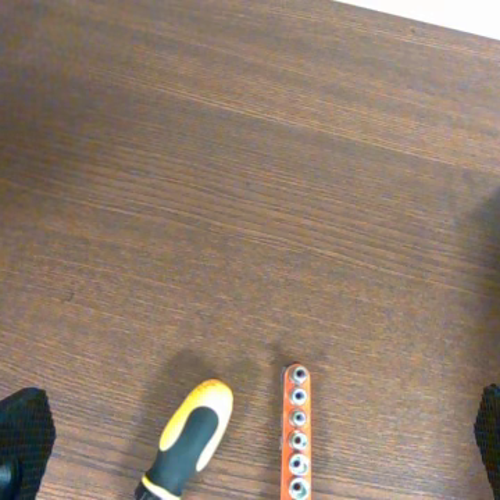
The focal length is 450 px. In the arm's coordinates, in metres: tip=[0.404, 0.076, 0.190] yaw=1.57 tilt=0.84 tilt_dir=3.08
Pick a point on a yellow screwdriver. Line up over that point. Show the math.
Yellow screwdriver: at (185, 438)
Going straight down, the gripper lands at: (243, 423)
Error right in the picture ≈ -0.031 m
Error up in the picture ≈ -0.009 m
Picture right, in the arm's axes = (cos(yaw), sin(yaw)) = (cos(1.57), sin(1.57)) = (0.001, 1.000)
Picture up, in the arm's axes = (-sin(yaw), cos(yaw)) = (-1.000, 0.001)
Move = error right × picture right + error up × picture up = -0.031 × (0.001, 1.000) + (-0.009) × (-1.000, 0.001) = (0.009, -0.031) m
New position = tip + move = (0.404, 0.076) + (0.009, -0.031) = (0.413, 0.045) m
Distance to move = √(0.009² + (-0.031)²) = 0.032 m
Lined up already (within 0.02 m)? 0.032 ≥ 0.02, so no
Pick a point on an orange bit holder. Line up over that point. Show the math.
Orange bit holder: at (296, 429)
Going straight down, the gripper lands at: (243, 423)
Error right in the picture ≈ 0.032 m
Error up in the picture ≈ -0.004 m
Picture right, in the arm's axes = (cos(yaw), sin(yaw)) = (cos(1.57), sin(1.57)) = (0.001, 1.000)
Picture up, in the arm's axes = (-sin(yaw), cos(yaw)) = (-1.000, 0.001)
Move = error right × picture right + error up × picture up = 0.032 × (0.001, 1.000) + (-0.004) × (-1.000, 0.001) = (0.004, 0.032) m
New position = tip + move = (0.404, 0.076) + (0.004, 0.032) = (0.408, 0.108) m
Distance to move = √(0.004² + 0.032²) = 0.032 m
Lined up already (within 0.02 m)? 0.032 ≥ 0.02, so no
